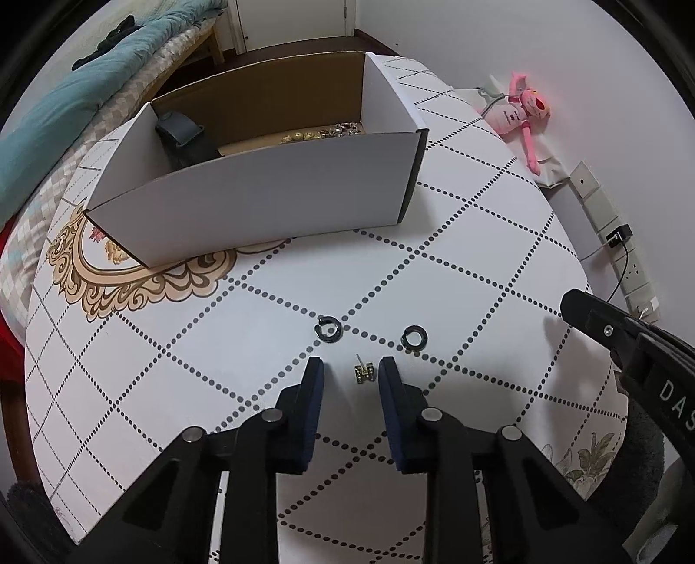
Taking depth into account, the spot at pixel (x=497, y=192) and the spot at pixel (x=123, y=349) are 292mm apart.
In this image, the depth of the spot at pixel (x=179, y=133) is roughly 129mm.
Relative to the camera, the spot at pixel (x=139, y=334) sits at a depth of 130mm.
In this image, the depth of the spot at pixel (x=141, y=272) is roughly 144mm.
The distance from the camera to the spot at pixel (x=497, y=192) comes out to 172mm.
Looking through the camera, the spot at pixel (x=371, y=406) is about 121mm away.
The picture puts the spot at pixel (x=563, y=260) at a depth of 153mm.
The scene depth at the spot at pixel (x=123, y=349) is 125mm.
